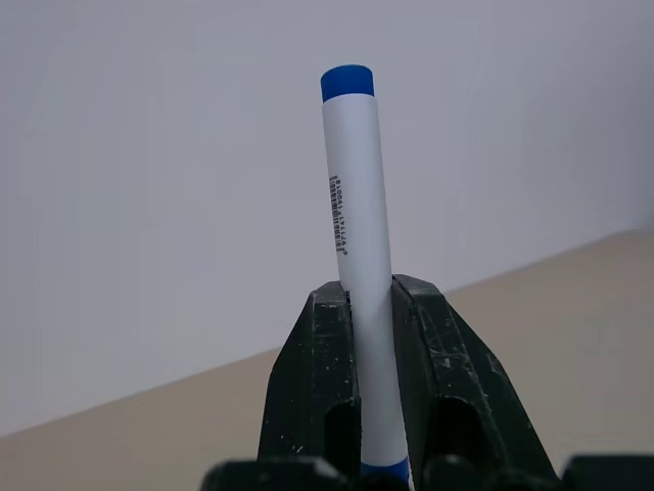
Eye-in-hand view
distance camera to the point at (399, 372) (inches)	3.4
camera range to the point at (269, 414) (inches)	2.4
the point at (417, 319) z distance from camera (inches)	2.8
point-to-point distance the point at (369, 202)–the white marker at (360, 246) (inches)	0.4
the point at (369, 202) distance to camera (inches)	3.6
